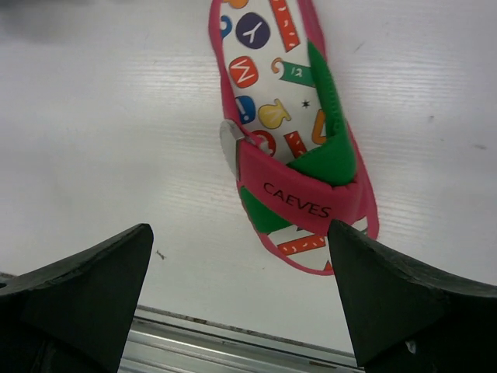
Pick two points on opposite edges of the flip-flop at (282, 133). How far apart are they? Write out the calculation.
True size ≈ 8.3 cm
Edge pixels: (224, 152), (342, 115)
Size in pixels = √((342 − 224)² + (152 − 115)²) = 124 px
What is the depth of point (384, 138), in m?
0.255
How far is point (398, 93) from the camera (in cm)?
24.5
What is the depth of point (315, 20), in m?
0.220
